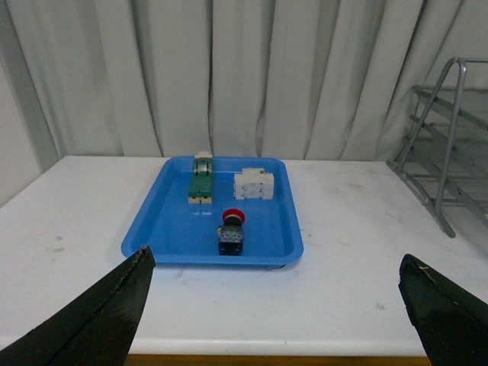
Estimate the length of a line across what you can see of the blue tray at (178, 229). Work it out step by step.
Physical size ~ 26.0 cm
Edge pixels: (140, 208), (295, 213)
Apparent size = sqrt((295 - 140)**2 + (213 - 208)**2) = 155 px
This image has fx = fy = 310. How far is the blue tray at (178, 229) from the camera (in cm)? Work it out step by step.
Distance = focal length * physical size / apparent size = 310 * 26.0 / 155 = 52.0 cm
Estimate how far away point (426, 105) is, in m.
0.60
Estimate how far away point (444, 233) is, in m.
0.53
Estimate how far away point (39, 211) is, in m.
0.55
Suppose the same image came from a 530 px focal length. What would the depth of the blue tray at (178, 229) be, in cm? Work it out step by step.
Distance = focal length * physical size / apparent size = 530 * 26.0 / 155 = 88.9 cm
